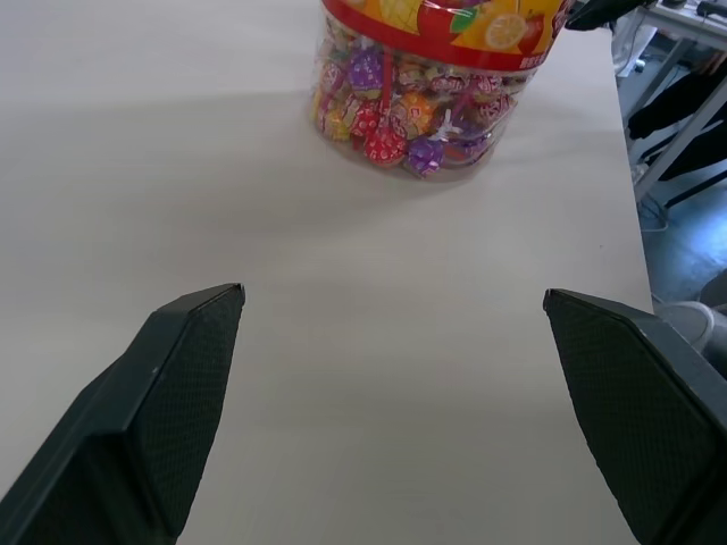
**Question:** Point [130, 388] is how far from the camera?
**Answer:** About 6.0 centimetres

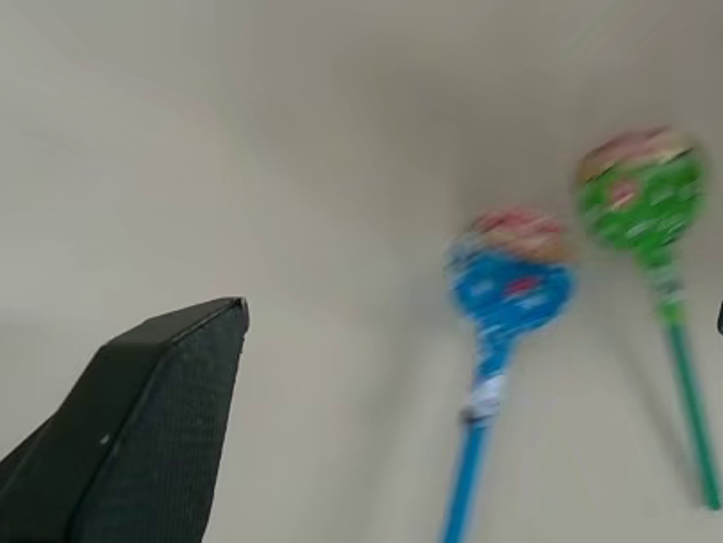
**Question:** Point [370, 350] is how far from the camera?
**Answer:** About 14.4 centimetres

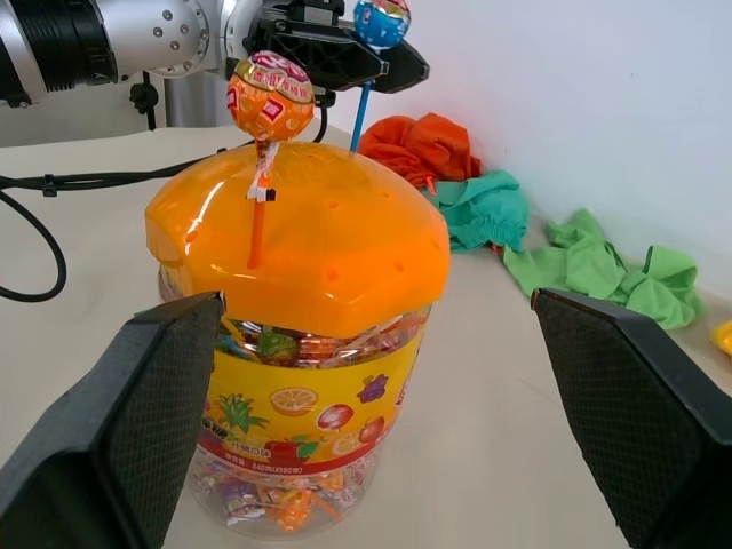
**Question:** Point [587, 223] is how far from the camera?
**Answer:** About 70.0 centimetres

